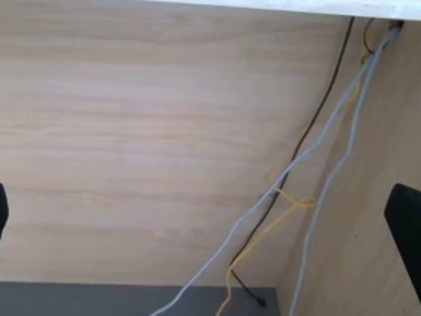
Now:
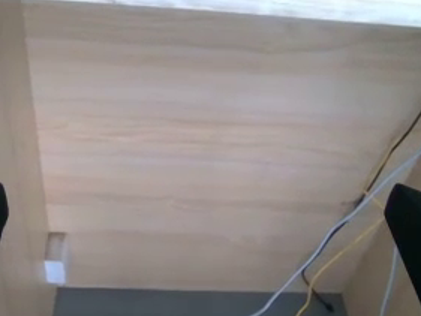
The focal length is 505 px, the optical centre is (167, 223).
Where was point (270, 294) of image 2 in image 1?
[202, 288]
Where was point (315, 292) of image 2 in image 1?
[245, 287]
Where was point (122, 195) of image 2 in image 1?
[37, 187]
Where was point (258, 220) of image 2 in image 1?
[178, 214]
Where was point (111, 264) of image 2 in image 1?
[39, 257]
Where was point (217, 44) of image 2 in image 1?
[106, 35]
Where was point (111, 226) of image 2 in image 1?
[32, 219]
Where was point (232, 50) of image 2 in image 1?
[122, 41]
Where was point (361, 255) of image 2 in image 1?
[288, 249]
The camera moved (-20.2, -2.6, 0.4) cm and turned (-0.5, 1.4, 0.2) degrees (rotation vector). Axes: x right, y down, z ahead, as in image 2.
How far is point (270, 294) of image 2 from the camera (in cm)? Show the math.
Match in image 1: (202, 288)
Lens distortion: small
With the camera's turn undone = (202, 288) rotated by (0.5, -1.4, -0.2) degrees = (190, 283)
Disparity in x = 190 - 270 = -80 px
Pixels from centre = 190 - 167 = 23 px
Depth = (focal length * move right - pixels from centre * move ahead) / disparity = (505 * (-20.2) - 23 * 0.4) / (-80) = (-10201 - 9.2) / (-80) = -10210.2 / (-80) = 127.6 cm
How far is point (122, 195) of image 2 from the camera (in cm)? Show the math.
Match in image 1: (37, 187)
Lens distortion: small
With the camera's turn undone = (37, 187) rotated by (0.5, -1.4, -0.2) degrees = (24, 183)
Disparity in x = 24 - 122 = -98 px
Pixels from centre = 24 - 167 = -143 px
Depth = (focal length * move right - pixels from centre * move ahead) / disparity = (505 * (-20.2) - (-143) * 0.4) / (-98) = (-10201 - (-57.2)) / (-98) = -10143.8 / (-98) = 103.5 cm
